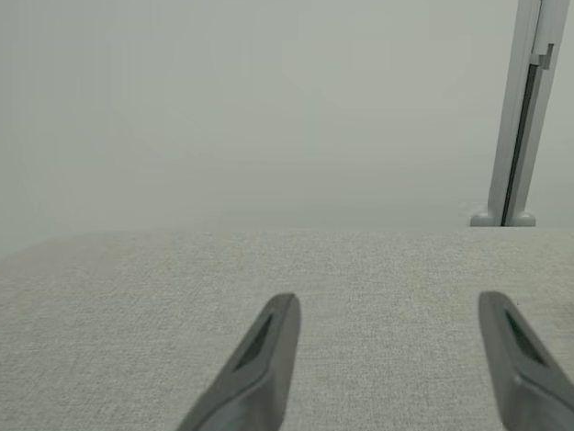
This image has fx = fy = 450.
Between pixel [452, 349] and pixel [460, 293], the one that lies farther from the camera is pixel [460, 293].
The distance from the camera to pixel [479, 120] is 67.0cm.
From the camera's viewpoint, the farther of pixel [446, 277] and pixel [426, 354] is pixel [446, 277].
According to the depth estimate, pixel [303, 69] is 68.9cm from the camera.
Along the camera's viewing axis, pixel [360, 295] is 31.4cm out.
